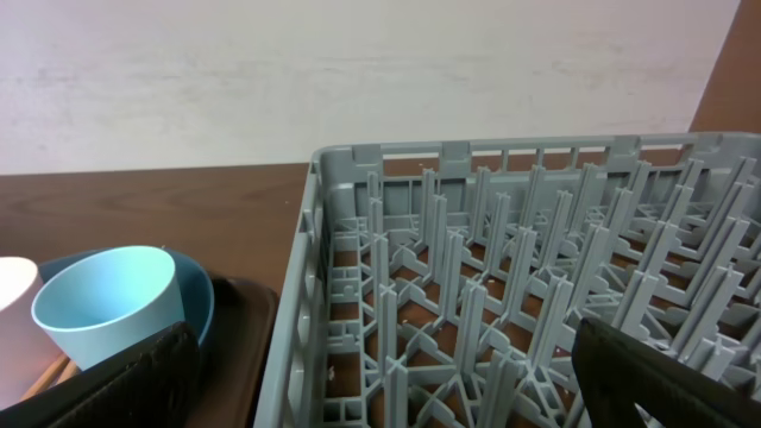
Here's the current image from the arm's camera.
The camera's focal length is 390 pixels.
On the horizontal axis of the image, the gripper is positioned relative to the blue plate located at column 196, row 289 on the right.
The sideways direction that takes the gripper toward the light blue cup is left.
